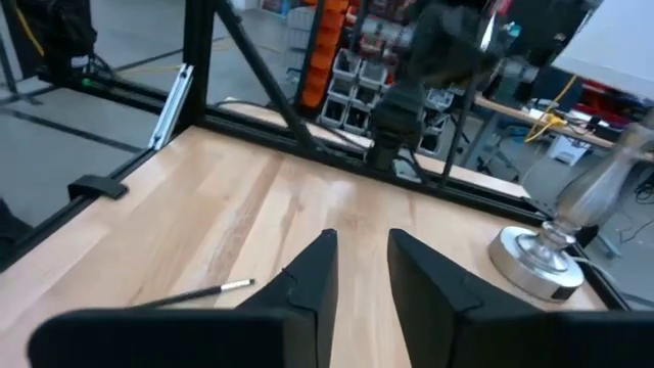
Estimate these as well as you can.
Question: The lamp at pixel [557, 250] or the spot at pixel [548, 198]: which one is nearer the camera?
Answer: The lamp at pixel [557, 250]

